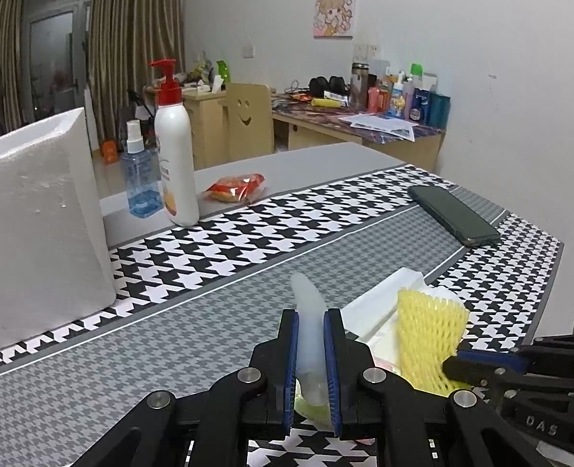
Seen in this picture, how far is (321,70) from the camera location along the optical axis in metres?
1.50

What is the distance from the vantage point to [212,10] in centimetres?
222.6

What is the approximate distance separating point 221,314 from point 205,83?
2070 mm

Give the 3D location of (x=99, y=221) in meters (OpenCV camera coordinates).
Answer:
(-0.209, -0.014, 0.281)

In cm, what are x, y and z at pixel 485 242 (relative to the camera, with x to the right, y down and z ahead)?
(26.4, 1.0, 32.9)

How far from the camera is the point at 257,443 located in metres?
0.15

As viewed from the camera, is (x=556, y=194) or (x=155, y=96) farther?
(x=155, y=96)

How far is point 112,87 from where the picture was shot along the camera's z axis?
269.9 cm

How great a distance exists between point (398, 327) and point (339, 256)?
11.7 centimetres

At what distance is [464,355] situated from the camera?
169 mm

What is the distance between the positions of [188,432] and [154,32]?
393.0 centimetres

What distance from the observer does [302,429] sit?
0.15 meters

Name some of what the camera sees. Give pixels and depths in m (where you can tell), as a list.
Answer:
- tall white foam block [20, 219]
- white foam strip [308, 330]: 0.111 m

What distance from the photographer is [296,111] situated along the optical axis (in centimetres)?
104.4

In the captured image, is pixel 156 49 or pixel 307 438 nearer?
pixel 307 438

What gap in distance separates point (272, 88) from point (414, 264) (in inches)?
75.93

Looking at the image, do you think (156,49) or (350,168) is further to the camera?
(156,49)

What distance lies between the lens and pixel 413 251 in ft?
1.04
